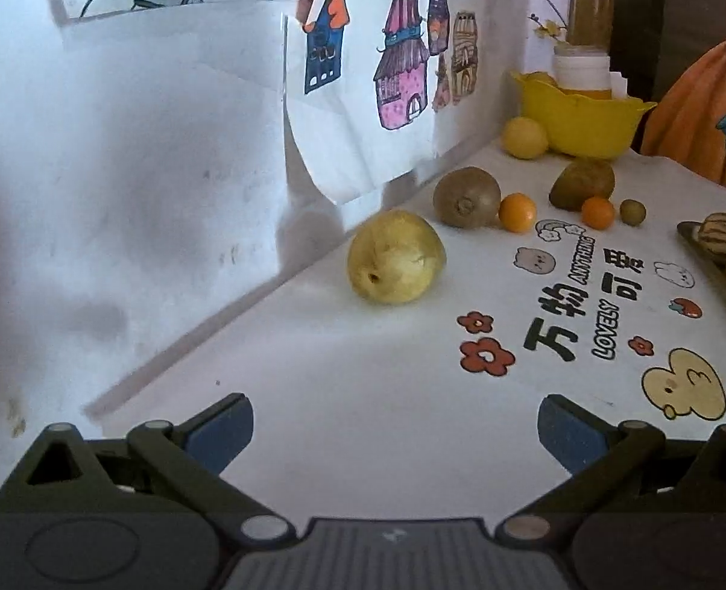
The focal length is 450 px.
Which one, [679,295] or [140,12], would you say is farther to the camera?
[679,295]

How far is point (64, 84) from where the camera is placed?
0.431 feet

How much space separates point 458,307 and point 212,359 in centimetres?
15.1

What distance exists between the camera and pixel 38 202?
14.1 centimetres

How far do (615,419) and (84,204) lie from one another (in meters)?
0.270

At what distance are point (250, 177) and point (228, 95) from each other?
0.167 ft

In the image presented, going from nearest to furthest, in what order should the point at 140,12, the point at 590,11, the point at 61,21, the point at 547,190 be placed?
the point at 61,21 → the point at 140,12 → the point at 547,190 → the point at 590,11

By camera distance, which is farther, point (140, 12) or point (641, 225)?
point (641, 225)

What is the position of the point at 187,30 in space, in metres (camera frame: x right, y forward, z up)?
(-0.084, 0.170, 0.122)

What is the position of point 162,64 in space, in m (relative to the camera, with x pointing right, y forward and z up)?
(-0.092, 0.168, 0.103)

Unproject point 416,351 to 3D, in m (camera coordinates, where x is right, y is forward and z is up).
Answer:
(0.029, 0.243, -0.031)

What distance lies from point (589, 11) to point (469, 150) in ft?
1.202

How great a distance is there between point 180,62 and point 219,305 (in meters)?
0.138

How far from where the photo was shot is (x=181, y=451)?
8.8cm

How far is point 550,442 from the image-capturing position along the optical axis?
0.392 ft

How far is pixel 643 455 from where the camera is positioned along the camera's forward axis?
0.076m

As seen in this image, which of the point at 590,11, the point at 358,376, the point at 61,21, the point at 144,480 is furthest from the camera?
the point at 590,11

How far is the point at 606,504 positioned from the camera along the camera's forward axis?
0.197 feet

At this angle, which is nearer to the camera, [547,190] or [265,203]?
[265,203]

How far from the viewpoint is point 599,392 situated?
0.701 feet

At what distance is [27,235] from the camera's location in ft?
0.462

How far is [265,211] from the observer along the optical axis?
264mm

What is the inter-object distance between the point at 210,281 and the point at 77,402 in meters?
0.101
